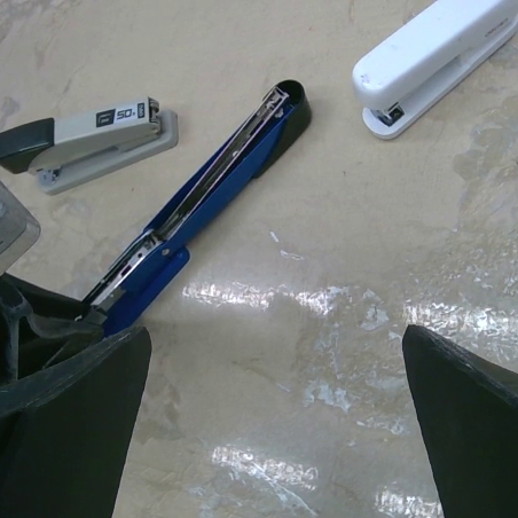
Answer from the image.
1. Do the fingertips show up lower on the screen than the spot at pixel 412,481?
No.
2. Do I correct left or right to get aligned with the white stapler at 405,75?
I'd say right.
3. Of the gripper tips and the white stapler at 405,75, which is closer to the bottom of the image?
The gripper tips are closer to the bottom edge than the white stapler at 405,75.
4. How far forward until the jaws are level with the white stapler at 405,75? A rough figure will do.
Roughly 16 cm.
